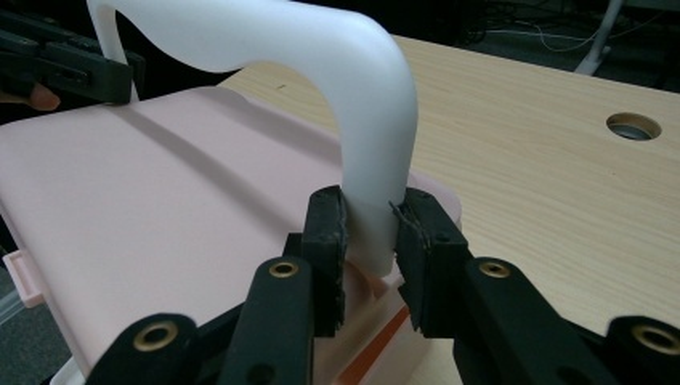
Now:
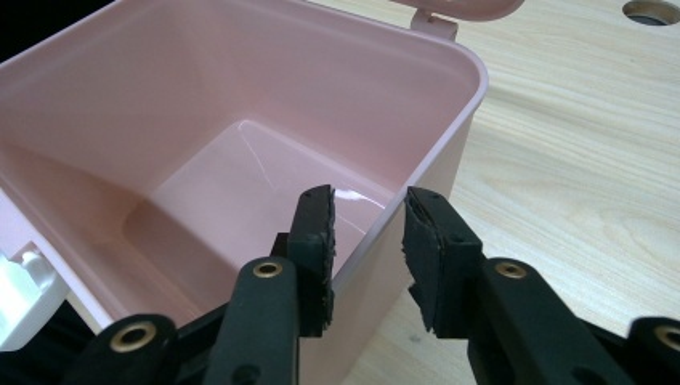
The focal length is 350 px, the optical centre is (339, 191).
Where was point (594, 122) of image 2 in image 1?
[579, 234]
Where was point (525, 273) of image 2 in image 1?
on the gripper
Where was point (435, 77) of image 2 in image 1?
hidden
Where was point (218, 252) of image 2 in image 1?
hidden
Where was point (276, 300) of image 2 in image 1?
on the gripper
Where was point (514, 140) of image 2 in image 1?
[506, 249]
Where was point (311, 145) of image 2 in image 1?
hidden
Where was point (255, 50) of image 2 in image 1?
hidden
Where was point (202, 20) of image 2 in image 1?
hidden
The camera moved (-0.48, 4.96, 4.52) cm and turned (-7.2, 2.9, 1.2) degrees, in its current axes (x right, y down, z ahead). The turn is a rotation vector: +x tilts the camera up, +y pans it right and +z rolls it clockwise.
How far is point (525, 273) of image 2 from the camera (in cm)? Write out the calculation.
Match in image 1: it moves with the camera, so can't triangulate
Estimated depth ≈ 6.8 cm
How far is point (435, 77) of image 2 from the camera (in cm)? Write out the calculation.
Match in image 1: hidden, so can't triangulate
Estimated depth ≈ 17.6 cm
